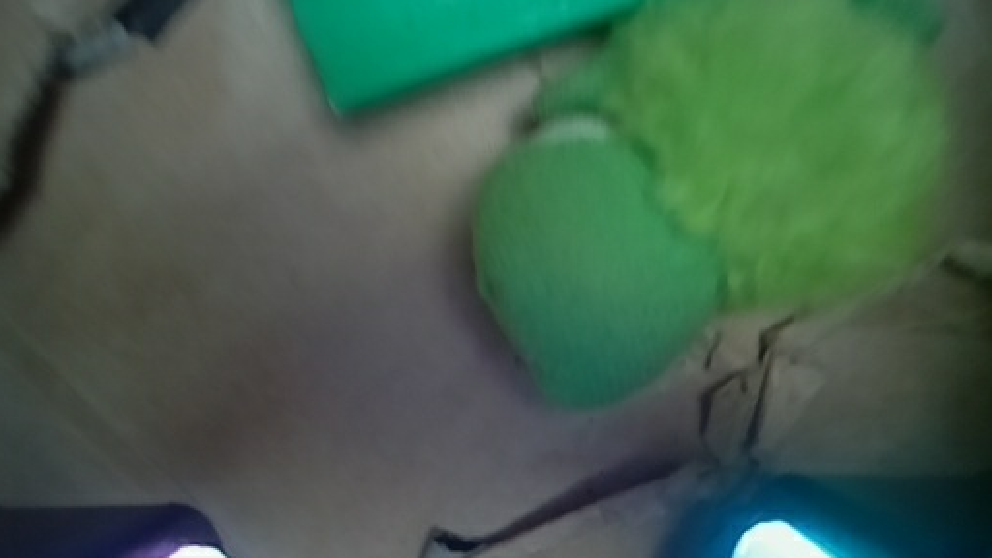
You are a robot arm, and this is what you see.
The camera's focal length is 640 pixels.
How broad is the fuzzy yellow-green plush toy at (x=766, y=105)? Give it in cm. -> 4.0 centimeters
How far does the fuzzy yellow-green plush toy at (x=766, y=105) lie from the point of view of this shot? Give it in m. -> 0.066 meters
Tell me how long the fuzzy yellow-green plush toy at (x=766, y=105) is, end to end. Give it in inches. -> 2.2 inches
